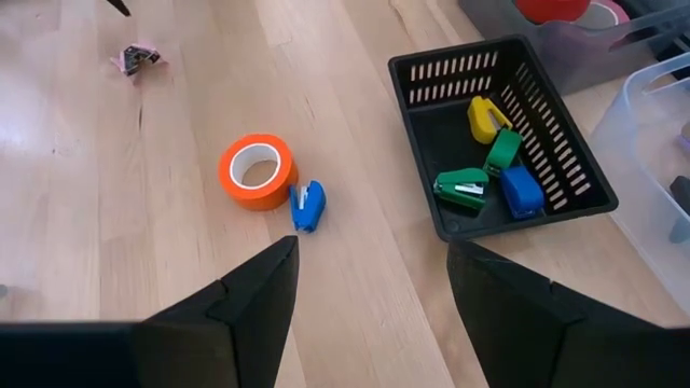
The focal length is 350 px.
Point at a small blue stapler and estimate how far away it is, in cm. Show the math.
Location: (307, 205)
Opposite edges: (307, 185), (307, 232)
Apparent size = 232 - 185 = 47 px
Physical size ≈ 3.7 cm
Distance = focal length · physical size / apparent size = 350 · 3.7 / 47 = 27.6 cm
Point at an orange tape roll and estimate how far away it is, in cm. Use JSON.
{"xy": [257, 170], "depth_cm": 30.6}
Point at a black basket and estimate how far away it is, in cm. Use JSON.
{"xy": [561, 141], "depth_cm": 24.6}
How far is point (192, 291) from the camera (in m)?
0.267
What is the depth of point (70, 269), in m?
0.284
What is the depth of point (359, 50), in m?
0.357
